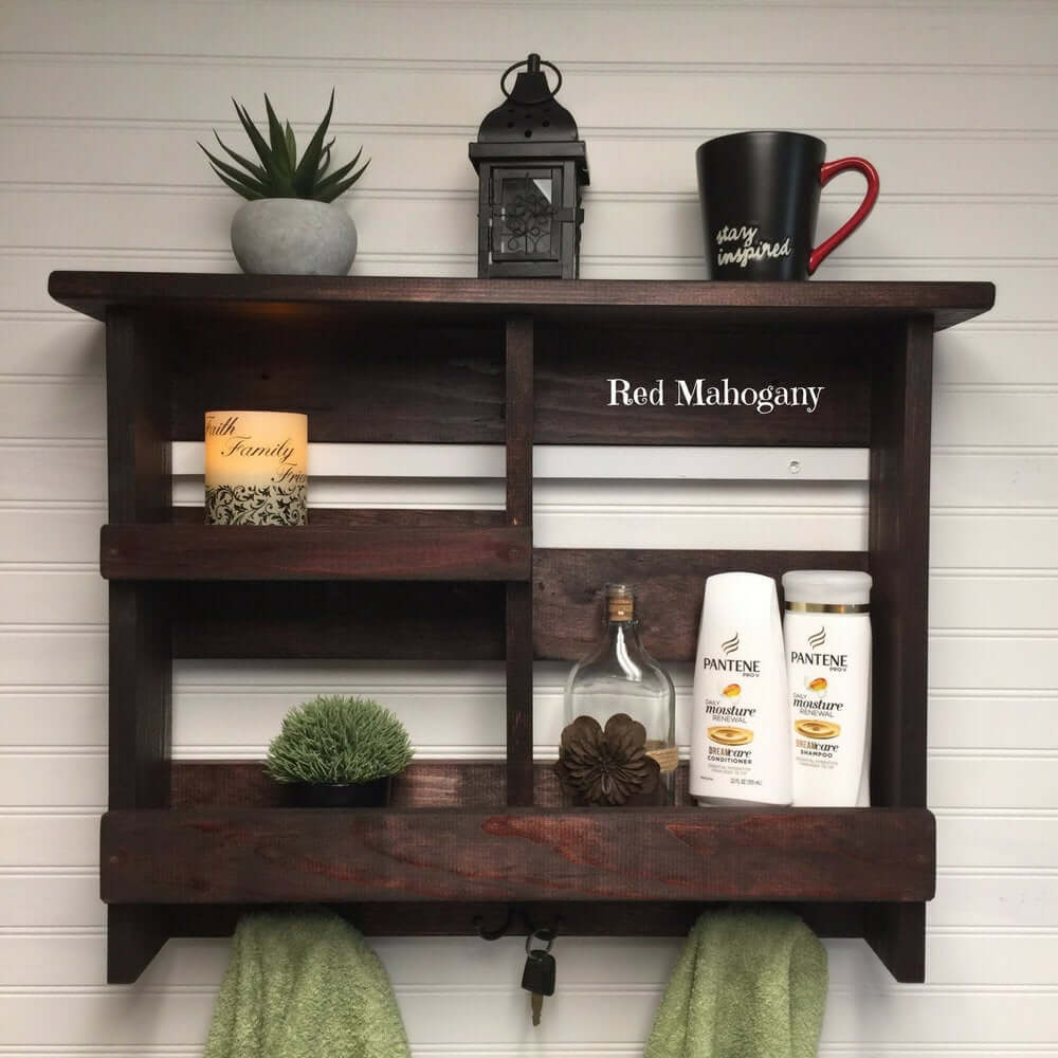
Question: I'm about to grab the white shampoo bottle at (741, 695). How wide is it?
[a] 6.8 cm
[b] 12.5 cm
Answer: a

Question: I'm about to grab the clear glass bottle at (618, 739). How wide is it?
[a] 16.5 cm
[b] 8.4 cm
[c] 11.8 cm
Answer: b

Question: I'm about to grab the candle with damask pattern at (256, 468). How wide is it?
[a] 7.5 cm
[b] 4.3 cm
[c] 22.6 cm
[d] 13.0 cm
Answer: a

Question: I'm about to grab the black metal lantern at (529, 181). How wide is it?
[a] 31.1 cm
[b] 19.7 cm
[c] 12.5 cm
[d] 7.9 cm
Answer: d

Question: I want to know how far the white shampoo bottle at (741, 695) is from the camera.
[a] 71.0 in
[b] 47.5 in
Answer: b

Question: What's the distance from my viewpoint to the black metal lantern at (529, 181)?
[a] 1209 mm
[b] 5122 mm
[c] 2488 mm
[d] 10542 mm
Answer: a

